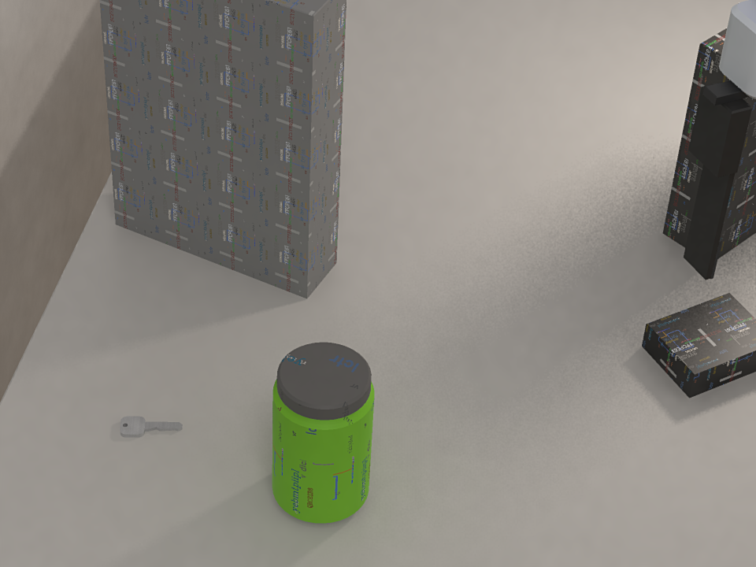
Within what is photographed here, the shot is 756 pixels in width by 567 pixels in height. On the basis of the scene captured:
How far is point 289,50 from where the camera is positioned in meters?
1.405

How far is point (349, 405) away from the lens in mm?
1303

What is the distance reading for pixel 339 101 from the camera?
148.0cm

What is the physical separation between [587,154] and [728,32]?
2.405 feet

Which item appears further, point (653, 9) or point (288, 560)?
point (653, 9)

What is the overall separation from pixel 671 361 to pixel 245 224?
374 millimetres

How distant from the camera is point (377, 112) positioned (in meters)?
1.769

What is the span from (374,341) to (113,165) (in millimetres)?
276

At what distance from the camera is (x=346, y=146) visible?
1.728m

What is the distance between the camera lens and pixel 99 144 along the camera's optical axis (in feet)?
6.929

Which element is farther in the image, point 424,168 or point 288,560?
point 424,168

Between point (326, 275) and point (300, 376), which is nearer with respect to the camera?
point (300, 376)

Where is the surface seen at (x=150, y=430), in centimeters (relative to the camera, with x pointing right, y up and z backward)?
(-18.0, -11.6, -144.7)

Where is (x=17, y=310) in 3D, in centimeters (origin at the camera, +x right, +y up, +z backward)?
(-37.5, -2.8, -190.5)

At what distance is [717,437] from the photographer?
1.470 metres

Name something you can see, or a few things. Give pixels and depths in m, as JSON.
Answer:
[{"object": "key", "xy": [140, 426], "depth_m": 1.446}, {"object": "jar", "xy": [322, 432], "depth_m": 1.311}]

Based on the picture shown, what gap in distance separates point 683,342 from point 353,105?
17.43 inches

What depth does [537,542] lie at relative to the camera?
1381mm
